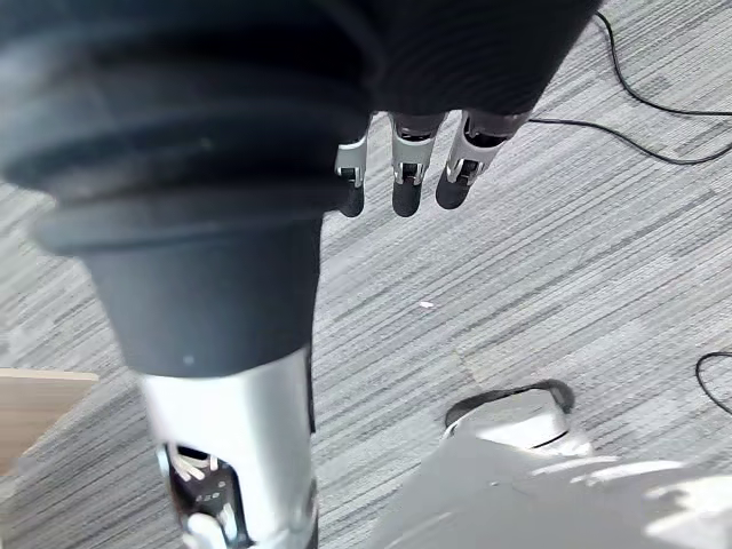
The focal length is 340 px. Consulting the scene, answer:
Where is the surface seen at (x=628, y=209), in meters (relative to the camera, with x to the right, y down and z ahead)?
(0.430, -0.126, 0.540)

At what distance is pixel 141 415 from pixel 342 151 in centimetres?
78.7

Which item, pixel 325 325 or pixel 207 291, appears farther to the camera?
pixel 325 325

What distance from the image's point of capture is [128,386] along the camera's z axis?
72.6 cm

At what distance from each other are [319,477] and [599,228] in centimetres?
61.8

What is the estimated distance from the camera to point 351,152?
13.2cm

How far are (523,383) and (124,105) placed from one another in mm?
600

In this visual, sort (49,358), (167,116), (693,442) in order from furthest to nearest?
(49,358) → (693,442) → (167,116)

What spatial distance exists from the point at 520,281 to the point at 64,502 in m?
1.02

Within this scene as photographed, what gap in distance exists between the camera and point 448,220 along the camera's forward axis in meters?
0.61

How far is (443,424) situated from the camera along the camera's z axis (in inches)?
21.70

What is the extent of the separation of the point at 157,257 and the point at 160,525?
82.3 centimetres

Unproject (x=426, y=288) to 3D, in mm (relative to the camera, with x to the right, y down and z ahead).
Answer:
(120, -1, 597)

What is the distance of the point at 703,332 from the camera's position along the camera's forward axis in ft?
1.61

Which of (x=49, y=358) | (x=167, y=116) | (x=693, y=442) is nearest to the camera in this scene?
(x=167, y=116)

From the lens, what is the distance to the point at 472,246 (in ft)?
1.93

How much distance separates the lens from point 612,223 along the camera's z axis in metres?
0.54

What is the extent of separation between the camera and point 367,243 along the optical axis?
2.116 feet

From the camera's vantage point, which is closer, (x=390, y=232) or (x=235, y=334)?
(x=235, y=334)

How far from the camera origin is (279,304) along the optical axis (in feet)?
0.17

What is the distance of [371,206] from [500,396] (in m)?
0.40

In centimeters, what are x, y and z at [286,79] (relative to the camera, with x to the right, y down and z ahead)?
(-0.8, -2.4, 4.0)

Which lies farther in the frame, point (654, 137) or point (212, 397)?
point (654, 137)
